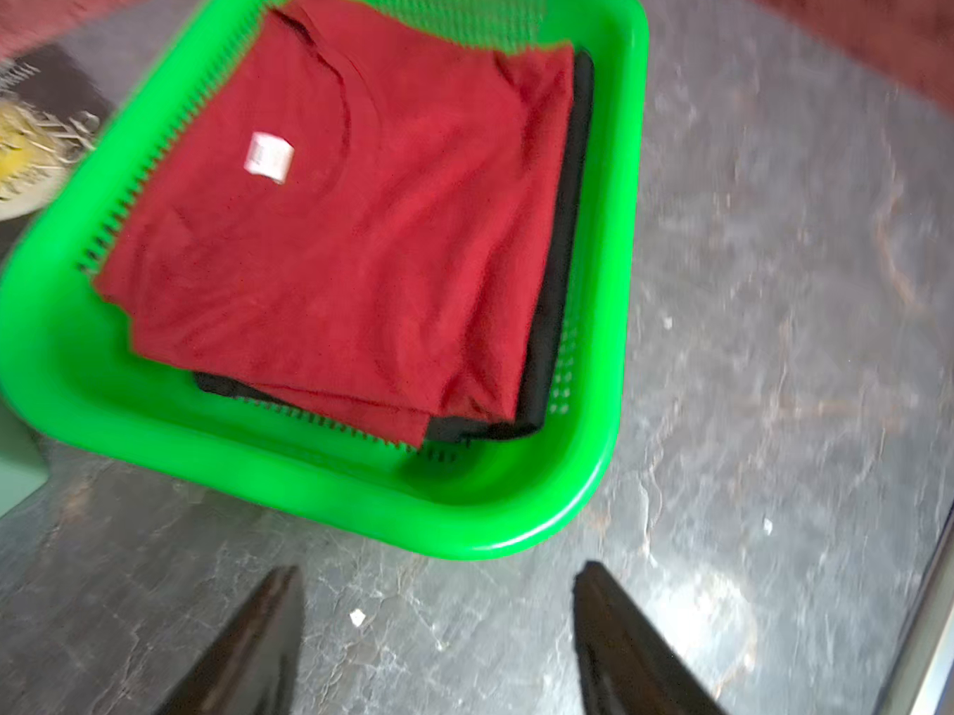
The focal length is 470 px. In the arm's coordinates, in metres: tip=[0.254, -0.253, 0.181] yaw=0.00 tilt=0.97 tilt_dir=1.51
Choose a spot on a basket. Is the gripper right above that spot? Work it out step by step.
Basket: pixel (223, 442)
Spot straight below the gripper: (411, 590)
Gap right in the picture ≈ -0.077 m
Gap up in the picture ≈ 0.047 m
Picture right, in the arm's axes = (cos(yaw), sin(yaw)) = (cos(0.00), sin(0.00)) = (1.000, 0.000)
Picture up, in the arm's axes = (-sin(yaw), cos(yaw)) = (0.000, 1.000)
Move = gap right × picture right + gap up × picture up = -0.077 × (1.000, 0.000) + 0.047 × (0.000, 1.000) = (-0.077, 0.047) m
Goal = tip + move = (0.254, -0.253) + (-0.077, 0.047) = (0.177, -0.206) m
Length of the move = √((-0.077)² + 0.047²) = 0.090 m
Lined up (within 0.02 m)? 0.090 ≥ 0.02, so no
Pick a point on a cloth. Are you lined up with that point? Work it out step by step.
Cloth: pixel (345, 284)
Spot straight below the gripper: (411, 590)
Gap right in the picture ≈ -0.042 m
Gap up in the picture ≈ 0.142 m
Picture right, in the arm's axes = (cos(yaw), sin(yaw)) = (cos(0.00), sin(0.00)) = (1.000, 0.000)
Picture up, in the arm's axes = (-sin(yaw), cos(yaw)) = (0.000, 1.000)
Move = gap right × picture right + gap up × picture up = -0.042 × (1.000, 0.000) + 0.142 × (0.000, 1.000) = (-0.042, 0.142) m
Goal = tip + move = (0.254, -0.253) + (-0.042, 0.142) = (0.212, -0.111) m
Length of the move = √((-0.042)² + 0.142²) = 0.148 m
Lined up (within 0.02 m)? 0.148 ≥ 0.02, so no
